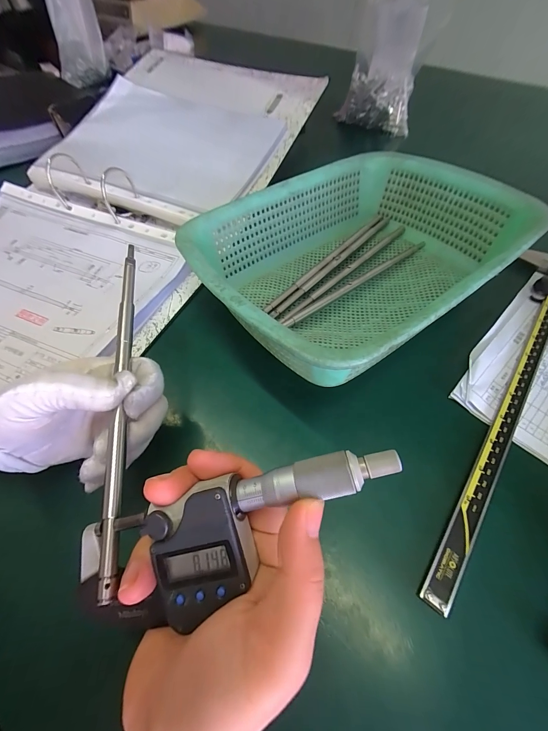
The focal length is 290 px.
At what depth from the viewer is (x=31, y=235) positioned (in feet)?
1.187

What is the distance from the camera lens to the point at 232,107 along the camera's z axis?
18.21 inches

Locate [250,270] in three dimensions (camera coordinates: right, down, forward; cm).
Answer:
(-2.7, -10.9, 33.5)

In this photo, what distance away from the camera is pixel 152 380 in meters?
0.189

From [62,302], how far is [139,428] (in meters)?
0.207

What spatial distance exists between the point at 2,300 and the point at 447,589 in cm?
45.7

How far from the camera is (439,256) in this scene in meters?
0.337

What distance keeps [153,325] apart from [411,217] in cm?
32.8

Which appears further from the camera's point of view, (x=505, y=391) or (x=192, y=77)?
(x=192, y=77)

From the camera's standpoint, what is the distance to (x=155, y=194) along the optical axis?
1.237ft

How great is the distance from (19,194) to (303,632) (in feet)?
1.813

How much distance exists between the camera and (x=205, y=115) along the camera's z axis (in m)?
0.447

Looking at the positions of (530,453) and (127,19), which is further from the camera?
(127,19)

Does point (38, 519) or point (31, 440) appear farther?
point (38, 519)

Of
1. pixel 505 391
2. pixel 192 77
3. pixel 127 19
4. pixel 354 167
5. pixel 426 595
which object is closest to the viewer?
pixel 426 595

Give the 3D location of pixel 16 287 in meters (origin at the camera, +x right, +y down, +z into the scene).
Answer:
(-0.275, -0.083, 0.319)

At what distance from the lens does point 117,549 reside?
144mm

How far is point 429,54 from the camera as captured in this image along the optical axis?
0.482 metres

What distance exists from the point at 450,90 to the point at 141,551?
89.4cm

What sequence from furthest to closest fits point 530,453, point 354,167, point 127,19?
point 127,19 > point 354,167 > point 530,453

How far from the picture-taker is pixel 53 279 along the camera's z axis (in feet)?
1.073

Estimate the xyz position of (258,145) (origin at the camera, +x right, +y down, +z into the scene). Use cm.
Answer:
(-2.2, -31.9, 42.5)

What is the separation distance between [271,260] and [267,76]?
0.385m
